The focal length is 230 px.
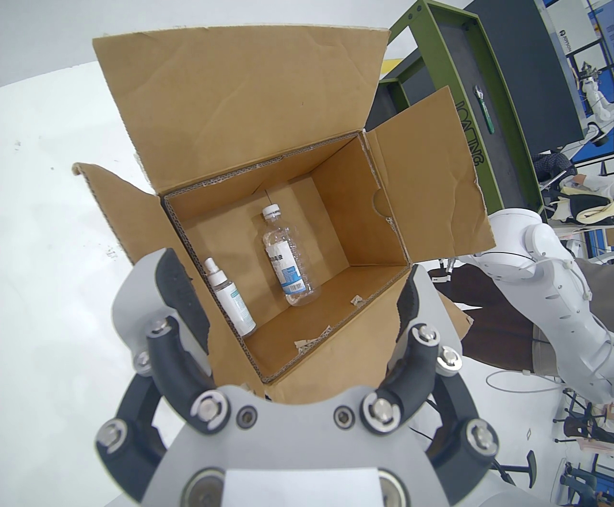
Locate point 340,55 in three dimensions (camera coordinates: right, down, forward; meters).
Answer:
(0.045, -0.217, 0.240)

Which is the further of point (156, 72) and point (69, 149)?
point (69, 149)

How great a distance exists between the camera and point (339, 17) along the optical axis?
1421 mm

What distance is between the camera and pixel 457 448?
0.198 ft

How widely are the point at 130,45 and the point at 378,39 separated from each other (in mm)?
262

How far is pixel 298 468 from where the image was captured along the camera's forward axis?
0.049m

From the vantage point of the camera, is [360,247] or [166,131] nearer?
[166,131]

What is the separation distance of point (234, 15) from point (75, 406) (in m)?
1.632

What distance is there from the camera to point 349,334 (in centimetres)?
30.2

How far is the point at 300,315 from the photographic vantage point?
38.3 centimetres

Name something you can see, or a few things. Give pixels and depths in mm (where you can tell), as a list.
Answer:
- white spray bottle (230, 297): 358 mm
- wrench (484, 108): 663 mm
- clear water bottle (285, 260)

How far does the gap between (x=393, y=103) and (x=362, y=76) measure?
2.782 ft

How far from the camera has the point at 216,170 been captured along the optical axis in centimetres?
24.4

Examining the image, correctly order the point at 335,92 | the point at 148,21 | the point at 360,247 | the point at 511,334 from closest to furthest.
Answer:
the point at 335,92, the point at 360,247, the point at 511,334, the point at 148,21

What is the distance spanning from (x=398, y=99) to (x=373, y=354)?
1.058 metres

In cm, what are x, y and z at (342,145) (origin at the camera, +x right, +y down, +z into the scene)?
(7.2, -17.9, 37.0)

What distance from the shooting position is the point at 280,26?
0.607 feet

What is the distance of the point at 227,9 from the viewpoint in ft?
3.495
